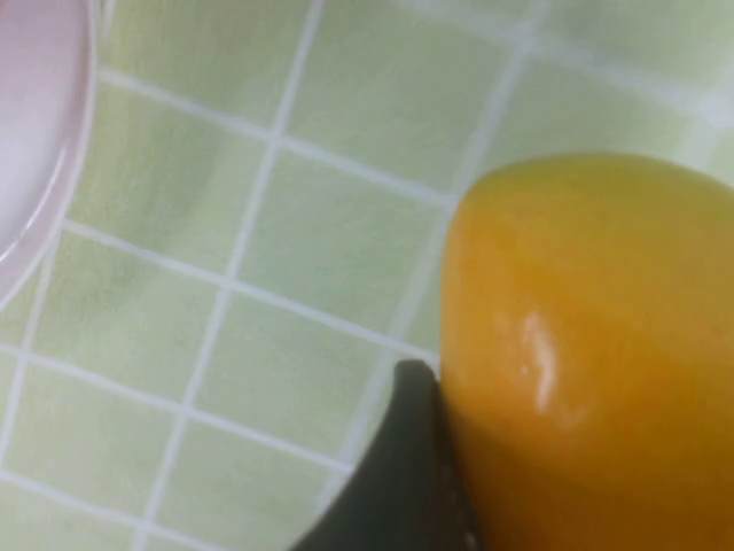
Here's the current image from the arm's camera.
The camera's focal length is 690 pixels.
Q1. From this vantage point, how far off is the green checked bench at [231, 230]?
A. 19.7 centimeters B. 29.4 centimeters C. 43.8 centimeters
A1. A

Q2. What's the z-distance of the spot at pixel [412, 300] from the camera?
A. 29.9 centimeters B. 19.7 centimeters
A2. B

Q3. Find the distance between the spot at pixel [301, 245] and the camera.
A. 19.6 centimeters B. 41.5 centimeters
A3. A

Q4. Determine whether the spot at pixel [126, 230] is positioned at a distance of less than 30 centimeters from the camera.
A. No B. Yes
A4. B

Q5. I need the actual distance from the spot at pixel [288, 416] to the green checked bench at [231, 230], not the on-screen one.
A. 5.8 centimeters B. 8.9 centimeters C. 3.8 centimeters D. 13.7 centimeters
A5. A

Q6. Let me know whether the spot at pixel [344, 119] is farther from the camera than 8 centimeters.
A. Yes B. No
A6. A

